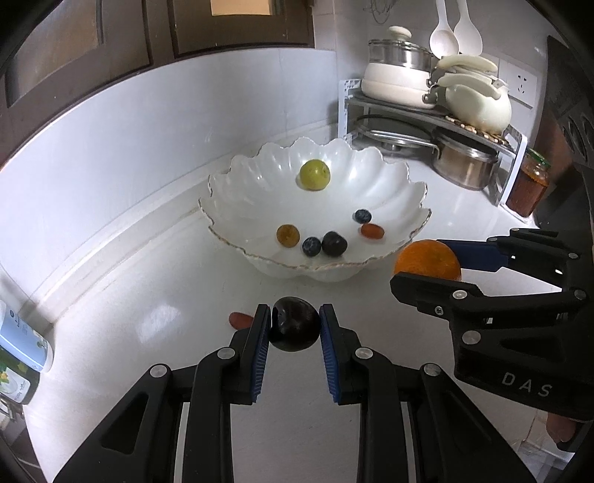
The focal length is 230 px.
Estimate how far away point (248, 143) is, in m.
0.385
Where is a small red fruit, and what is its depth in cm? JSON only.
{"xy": [372, 230], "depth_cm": 26.7}
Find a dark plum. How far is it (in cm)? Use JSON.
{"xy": [296, 324], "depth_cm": 10.6}
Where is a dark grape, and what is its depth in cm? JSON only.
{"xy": [333, 243], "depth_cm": 24.5}
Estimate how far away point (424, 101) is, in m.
0.322
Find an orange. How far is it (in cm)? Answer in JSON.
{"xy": [427, 261], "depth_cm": 11.4}
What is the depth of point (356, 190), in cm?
34.2
